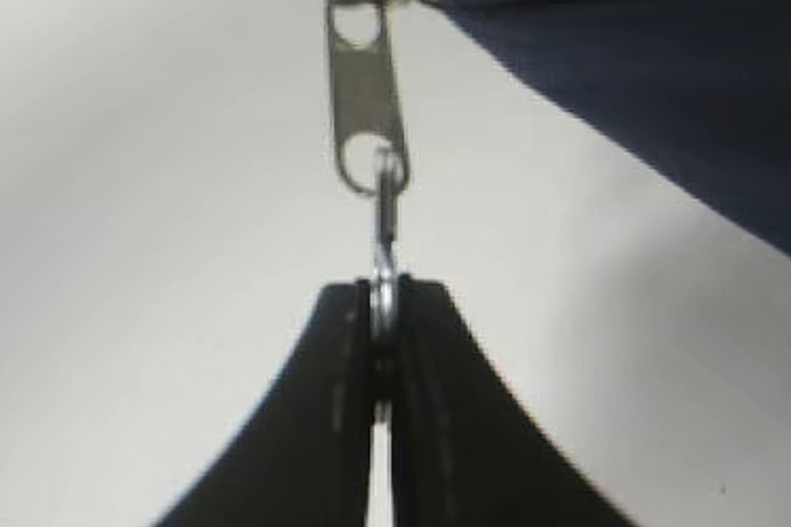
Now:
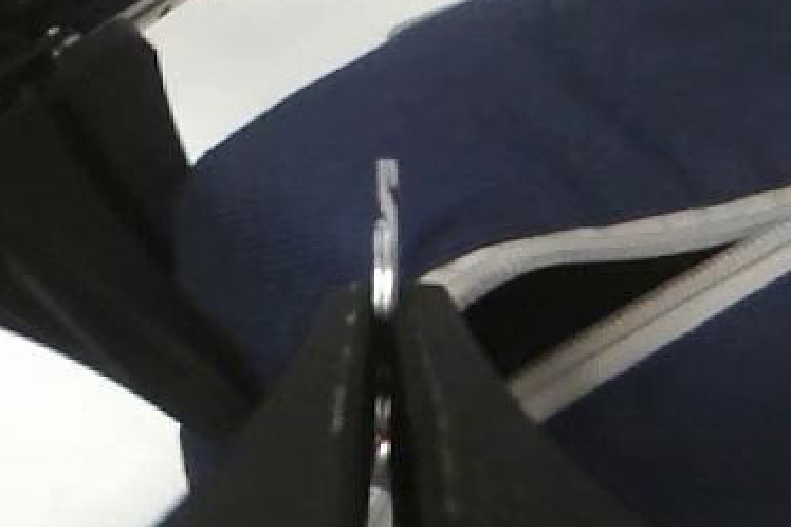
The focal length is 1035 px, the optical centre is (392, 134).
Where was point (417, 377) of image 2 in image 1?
on the gripper
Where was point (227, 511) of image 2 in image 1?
on the gripper
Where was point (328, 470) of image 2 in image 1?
on the gripper
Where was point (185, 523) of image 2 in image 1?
on the gripper
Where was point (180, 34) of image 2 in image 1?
out of view
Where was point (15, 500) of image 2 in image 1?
out of view
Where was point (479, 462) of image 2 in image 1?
on the gripper
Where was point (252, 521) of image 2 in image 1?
on the gripper
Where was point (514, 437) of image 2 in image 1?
on the gripper
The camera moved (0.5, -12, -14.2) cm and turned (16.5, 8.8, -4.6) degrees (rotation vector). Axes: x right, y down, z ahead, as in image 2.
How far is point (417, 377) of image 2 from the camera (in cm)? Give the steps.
Match in image 1: it moves with the camera, so can't triangulate
Estimated depth: about 9.4 cm
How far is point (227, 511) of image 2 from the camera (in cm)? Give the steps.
Match in image 1: it moves with the camera, so can't triangulate
Estimated depth: about 7.4 cm
